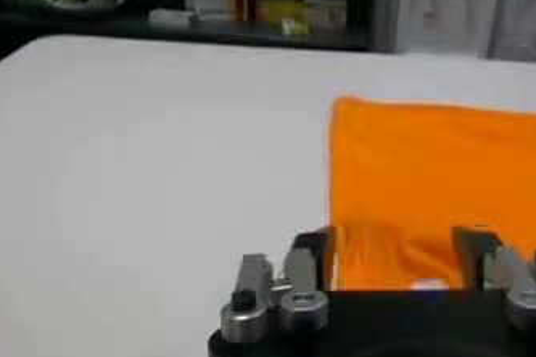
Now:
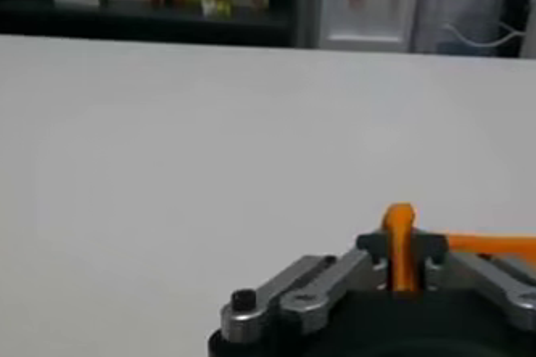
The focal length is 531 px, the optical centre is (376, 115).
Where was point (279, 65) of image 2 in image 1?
[354, 68]
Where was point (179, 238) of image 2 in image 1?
[250, 223]
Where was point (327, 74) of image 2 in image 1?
[402, 78]
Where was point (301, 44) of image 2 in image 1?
hidden
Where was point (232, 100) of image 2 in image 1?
[307, 99]
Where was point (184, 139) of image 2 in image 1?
[259, 132]
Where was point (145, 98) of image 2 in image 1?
[225, 95]
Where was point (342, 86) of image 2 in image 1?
[416, 88]
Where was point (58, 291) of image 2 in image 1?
[134, 264]
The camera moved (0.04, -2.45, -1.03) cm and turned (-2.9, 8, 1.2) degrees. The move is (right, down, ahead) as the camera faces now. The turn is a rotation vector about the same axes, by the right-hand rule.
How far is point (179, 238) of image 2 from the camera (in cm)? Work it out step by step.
Match in image 1: (250, 223)
Lens distortion: small
Corrected for the turn = (250, 223) rotated by (2.9, -8, -1.2) degrees = (172, 203)
Shift in y = 203 − 238 = -35 px
Pixels from centre = 203 − 115 = 88 px
Depth = (focal length × move down − pixels from centre × move ahead) / shift = (531 × (-2.45) − 88 × (-1.03)) / (-35) = (-1300.95 − (-90.64)) / (-35) = -1210.31 / (-35) = 34.6 cm
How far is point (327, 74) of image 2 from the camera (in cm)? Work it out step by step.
Match in image 1: (402, 78)
Lens distortion: small
Corrected for the turn = (402, 78) rotated by (2.9, -8, -1.2) degrees = (327, 51)
Shift in y = 51 − 74 = -23 px
Pixels from centre = 51 − 115 = -64 px
Depth = (focal length × move down − pixels from centre × move ahead) / shift = (531 × (-2.45) − (-64) × (-1.03)) / (-23) = (-1300.95 − 65.92) / (-23) = -1366.87 / (-23) = 59.4 cm
